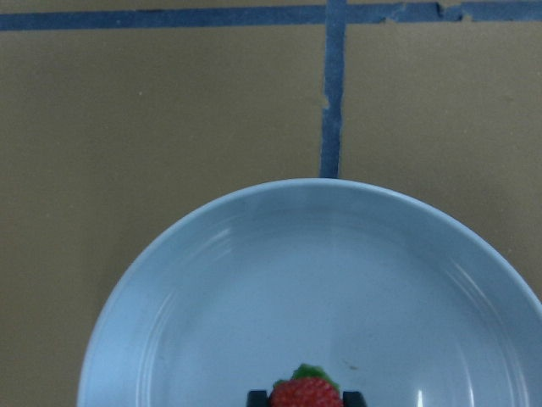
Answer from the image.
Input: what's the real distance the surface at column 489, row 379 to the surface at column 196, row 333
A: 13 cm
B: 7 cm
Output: A
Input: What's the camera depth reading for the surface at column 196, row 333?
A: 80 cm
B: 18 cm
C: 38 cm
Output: B
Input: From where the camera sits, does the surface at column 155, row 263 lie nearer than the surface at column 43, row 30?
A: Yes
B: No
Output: A
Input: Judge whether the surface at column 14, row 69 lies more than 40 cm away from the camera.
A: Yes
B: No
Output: B
